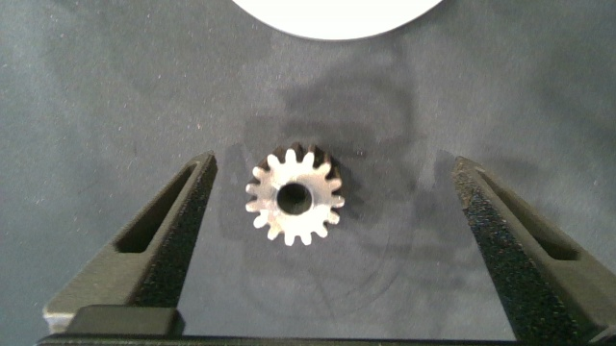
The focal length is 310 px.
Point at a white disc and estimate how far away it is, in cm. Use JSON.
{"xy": [321, 19], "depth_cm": 13.2}
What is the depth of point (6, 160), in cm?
15.9
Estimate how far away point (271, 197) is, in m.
0.13
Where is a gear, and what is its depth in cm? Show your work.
Location: (295, 184)
Opposite edges: (258, 213), (339, 175)
Span in pixels = sqrt((339 - 258)^2 + (213 - 175)^2) = 89 px
Actual span: about 3.8 cm
Depth = focal length * actual span / span in pixels = 310 * 3.8 / 89 = 13.2 cm
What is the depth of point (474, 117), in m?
0.14
